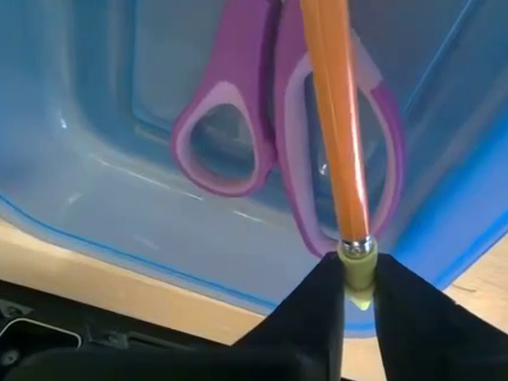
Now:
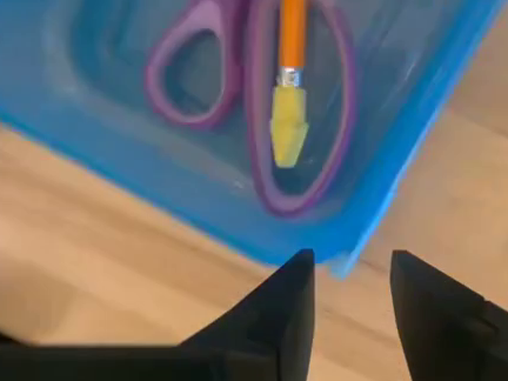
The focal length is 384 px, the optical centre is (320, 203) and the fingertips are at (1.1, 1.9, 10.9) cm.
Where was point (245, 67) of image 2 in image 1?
[276, 141]
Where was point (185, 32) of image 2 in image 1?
[207, 107]
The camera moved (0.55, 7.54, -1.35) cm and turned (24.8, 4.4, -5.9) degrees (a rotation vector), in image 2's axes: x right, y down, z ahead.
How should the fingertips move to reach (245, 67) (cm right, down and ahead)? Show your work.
Match in image 1: (276, 141)
Lens distortion: small
With the camera's turn undone = (276, 141) rotated by (-24.8, -4.4, 5.9) degrees = (242, 304)
Shift in y = 304 - 67 = 237 px
Pixels from centre = 304 - 203 = 101 px
Depth = (focal length · move down - pixels from centre · move ahead) / shift = (384 · 7.54 - 101 · (-1.35)) / 237 = (2895.36 - (-136.35)) / 237 = 3031.71 / 237 = 12.8 cm
Right of the camera = (x - centre x) · depth / focal length = (245 - 320) · 12.8 / 384 = -2.5 cm
Down from the camera = (y - centre y) · depth / focal length = (67 - 203) · 12.8 / 384 = -4.5 cm
Offset = (right, down, depth) - fingertips = (-2.5, -4.5, 12.8) - (1.1, 1.9, 10.9) = (-3.6, -6.4, 1.9) cm
Would closing now pinch that exact spot? no
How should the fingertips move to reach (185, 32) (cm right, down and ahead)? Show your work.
Match in image 1: (207, 107)
Lens distortion: small
With the camera's turn undone = (207, 107) rotated by (-24.8, -4.4, 5.9) degrees = (178, 263)
Shift in y = 263 - 32 = 231 px
Pixels from centre = 263 - 203 = 60 px
Depth = (focal length · move down - pixels from centre · move ahead) / shift = (384 · 7.54 - 60 · (-1.35)) / 231 = (2895.36 - (-81)) / 231 = 2976.36 / 231 = 12.9 cm
Right of the camera = (x - centre x) · depth / focal length = (185 - 320) · 12.9 / 384 = -4.5 cm
Down from the camera = (y - centre y) · depth / focal length = (32 - 203) · 12.9 / 384 = -5.7 cm
Offset = (right, down, depth) - fingertips = (-4.5, -5.7, 12.9) - (1.1, 1.9, 10.9) = (-5.6, -7.6, 2.0) cm
Would closing now pinch that exact spot? no
